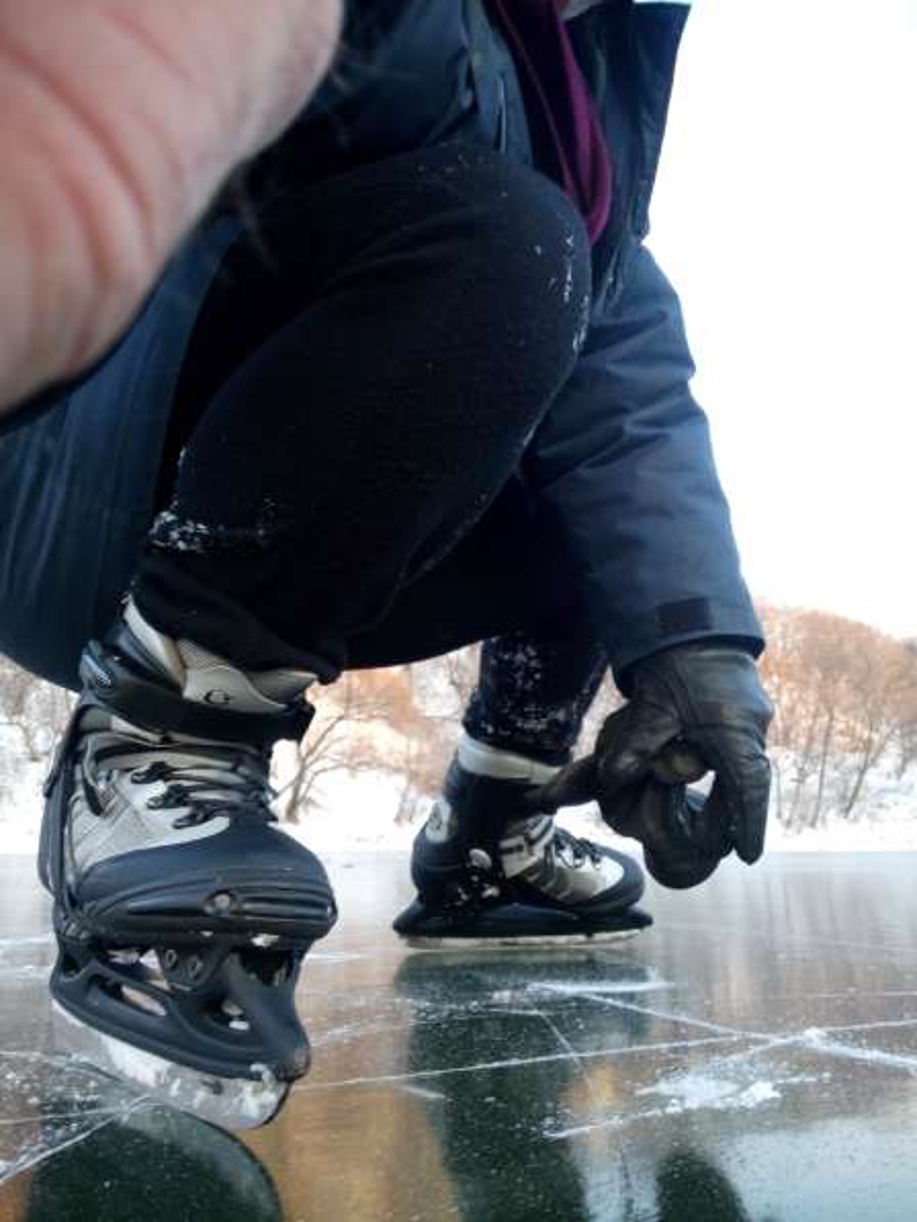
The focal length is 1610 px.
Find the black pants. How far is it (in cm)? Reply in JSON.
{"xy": [387, 439], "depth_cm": 89.2}
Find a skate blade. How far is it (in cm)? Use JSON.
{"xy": [170, 1077], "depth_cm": 80.0}
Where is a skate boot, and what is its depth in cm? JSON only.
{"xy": [179, 879], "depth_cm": 82.9}
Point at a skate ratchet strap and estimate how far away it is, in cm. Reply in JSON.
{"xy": [179, 711], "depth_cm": 89.8}
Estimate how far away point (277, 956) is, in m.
0.83
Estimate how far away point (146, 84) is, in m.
0.48
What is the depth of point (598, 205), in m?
1.01
